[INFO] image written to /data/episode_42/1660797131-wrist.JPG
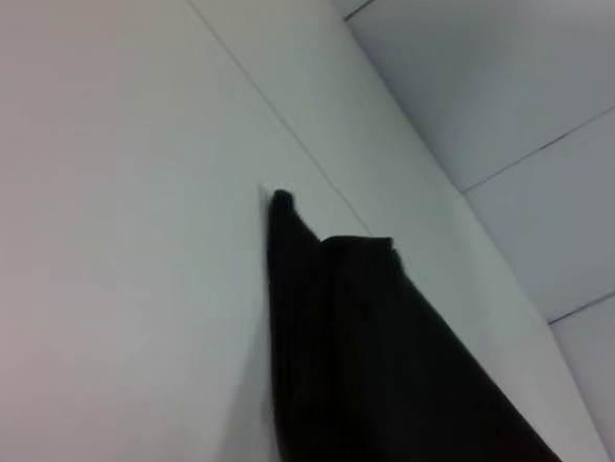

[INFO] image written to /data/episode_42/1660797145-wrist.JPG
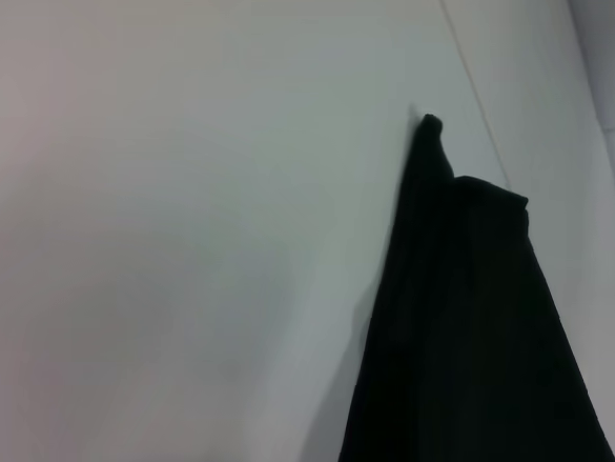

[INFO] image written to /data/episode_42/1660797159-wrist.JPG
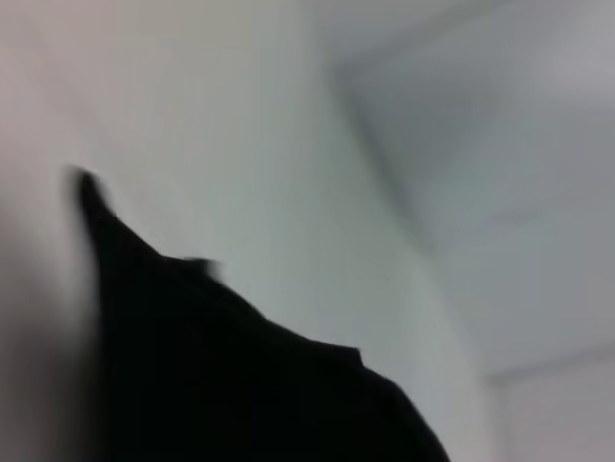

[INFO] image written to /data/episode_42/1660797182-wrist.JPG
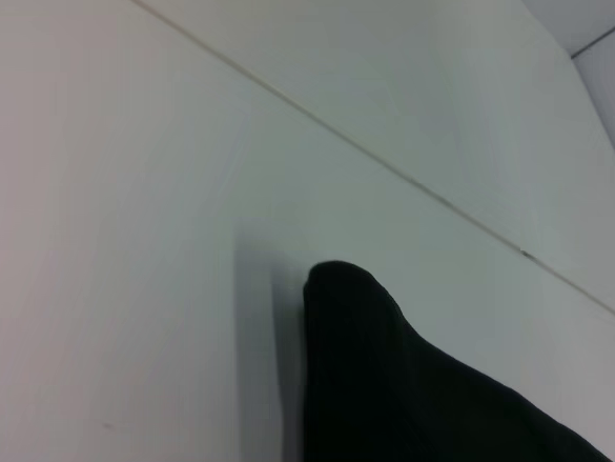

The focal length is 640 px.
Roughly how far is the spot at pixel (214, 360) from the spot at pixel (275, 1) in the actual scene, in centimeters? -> 24.0 cm
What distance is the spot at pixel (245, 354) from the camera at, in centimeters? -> 22.6 cm
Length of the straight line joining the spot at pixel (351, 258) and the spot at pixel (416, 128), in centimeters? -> 16.8 cm
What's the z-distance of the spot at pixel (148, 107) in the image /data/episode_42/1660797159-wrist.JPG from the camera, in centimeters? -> 42.7 cm
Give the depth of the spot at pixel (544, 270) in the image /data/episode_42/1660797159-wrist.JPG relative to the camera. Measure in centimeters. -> 112.2 cm
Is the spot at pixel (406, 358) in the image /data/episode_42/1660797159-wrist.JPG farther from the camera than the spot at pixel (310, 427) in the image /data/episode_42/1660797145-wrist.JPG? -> yes
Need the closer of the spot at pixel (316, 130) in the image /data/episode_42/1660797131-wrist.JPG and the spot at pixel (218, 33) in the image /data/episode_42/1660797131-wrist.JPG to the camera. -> the spot at pixel (218, 33) in the image /data/episode_42/1660797131-wrist.JPG
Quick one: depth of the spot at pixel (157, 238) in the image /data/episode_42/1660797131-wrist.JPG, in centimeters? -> 24.0 cm
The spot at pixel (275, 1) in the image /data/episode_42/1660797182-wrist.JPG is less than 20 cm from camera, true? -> no
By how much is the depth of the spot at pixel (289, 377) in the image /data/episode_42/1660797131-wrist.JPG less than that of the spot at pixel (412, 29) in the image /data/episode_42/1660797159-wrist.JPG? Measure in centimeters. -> 64.3 cm
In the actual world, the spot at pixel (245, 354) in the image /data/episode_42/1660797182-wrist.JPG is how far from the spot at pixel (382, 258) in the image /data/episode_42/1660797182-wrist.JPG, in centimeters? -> 12.1 cm
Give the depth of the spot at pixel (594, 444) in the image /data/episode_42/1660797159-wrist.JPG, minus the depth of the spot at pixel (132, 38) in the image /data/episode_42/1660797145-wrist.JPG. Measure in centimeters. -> 95.5 cm
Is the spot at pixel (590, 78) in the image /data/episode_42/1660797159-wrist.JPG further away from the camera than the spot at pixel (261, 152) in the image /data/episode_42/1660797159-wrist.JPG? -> yes
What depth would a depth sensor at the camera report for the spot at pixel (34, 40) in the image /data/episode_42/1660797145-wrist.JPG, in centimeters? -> 14.6 cm
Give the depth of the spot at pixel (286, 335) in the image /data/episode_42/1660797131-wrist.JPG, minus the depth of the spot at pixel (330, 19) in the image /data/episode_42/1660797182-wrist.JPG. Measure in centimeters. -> -14.3 cm
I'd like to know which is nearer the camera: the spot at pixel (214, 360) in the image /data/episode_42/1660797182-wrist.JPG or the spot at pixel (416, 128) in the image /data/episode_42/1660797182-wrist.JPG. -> the spot at pixel (214, 360) in the image /data/episode_42/1660797182-wrist.JPG
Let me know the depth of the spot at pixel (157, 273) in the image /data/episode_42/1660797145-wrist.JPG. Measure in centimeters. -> 16.8 cm
